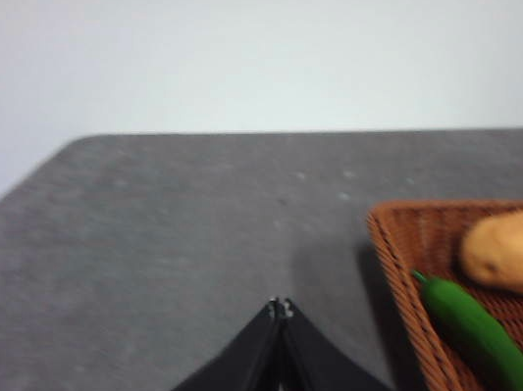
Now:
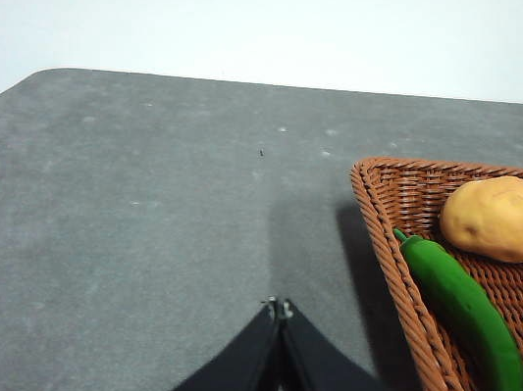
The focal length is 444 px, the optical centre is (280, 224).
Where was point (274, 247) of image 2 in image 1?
[298, 295]
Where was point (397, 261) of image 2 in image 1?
[415, 307]
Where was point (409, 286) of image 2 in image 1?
[428, 332]
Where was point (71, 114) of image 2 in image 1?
[103, 179]
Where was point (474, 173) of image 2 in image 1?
[488, 209]
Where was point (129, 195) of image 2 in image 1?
[159, 254]
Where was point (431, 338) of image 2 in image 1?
[451, 385]
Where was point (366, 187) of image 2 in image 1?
[382, 233]
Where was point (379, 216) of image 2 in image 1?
[395, 262]
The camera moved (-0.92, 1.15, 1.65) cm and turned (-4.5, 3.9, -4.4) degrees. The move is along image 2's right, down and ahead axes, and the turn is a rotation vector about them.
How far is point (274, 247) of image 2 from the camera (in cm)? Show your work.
In image 1: (298, 295)
Lens distortion: small
Without the rotation = (298, 295) rotated by (4.5, -3.9, 4.4) degrees = (264, 260)
Parallax in y = 260 − 247 = 13 px
Pixels from centre = 260 − 224 = 36 px
Depth = (focal length × move down − pixels from centre × move ahead) / parallax = (444 × 1.15 − 36 × 1.65) / 13 = (510.6 − 59.4) / 13 = 451.2 / 13 = 34.7 cm
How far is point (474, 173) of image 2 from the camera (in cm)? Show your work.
In image 1: (488, 209)
Lens distortion: small
Without the rotation = (488, 209) rotated by (4.5, -3.9, 4.4) degrees = (455, 189)
Parallax in x = 455 − 474 = -19 px
Pixels from centre = 455 − 280 = 175 px
Depth = (focal length × move right − pixels from centre × move ahead) / parallax = (444 × (-0.92) − 175 × 1.65) / (-19) = (-408.48 − 288.75) / (-19) = -697.23 / (-19) = 36.7 cm
